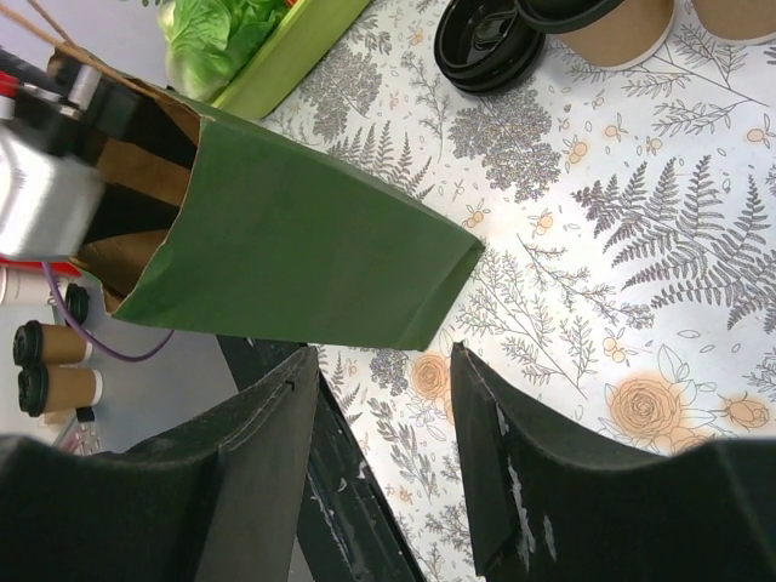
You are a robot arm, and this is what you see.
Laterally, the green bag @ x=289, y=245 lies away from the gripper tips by five centimetres left.
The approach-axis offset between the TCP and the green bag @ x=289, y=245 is ten centimetres.
